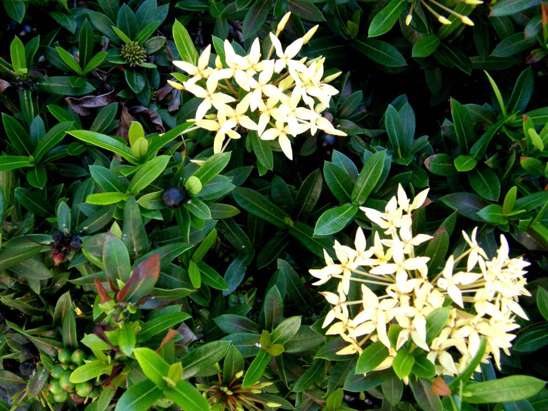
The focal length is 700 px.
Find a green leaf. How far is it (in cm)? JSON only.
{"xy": [105, 143], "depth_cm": 39.7}
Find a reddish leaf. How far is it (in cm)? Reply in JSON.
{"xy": [89, 103], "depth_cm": 48.2}
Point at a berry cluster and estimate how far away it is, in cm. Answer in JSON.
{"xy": [64, 378], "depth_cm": 39.8}
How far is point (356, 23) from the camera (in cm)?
48.4
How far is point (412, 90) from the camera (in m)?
0.554
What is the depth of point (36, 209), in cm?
44.1
